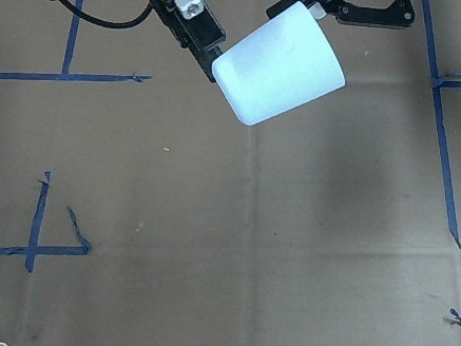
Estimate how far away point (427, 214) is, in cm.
88.6
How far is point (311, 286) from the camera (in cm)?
84.0
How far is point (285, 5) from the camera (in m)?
0.56
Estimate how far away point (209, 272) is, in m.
0.83
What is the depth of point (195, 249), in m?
0.85
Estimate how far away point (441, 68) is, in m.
0.99
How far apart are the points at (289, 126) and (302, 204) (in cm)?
11.0
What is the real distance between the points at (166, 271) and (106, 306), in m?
0.07
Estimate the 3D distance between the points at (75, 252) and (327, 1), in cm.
46.0
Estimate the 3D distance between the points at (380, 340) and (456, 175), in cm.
23.0
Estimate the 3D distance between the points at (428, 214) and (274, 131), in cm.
21.9
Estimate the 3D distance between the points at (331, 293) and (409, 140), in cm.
22.9
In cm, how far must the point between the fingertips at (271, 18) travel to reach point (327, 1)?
4.6
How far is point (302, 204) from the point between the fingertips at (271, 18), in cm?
35.8
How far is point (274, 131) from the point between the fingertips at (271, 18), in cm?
37.4
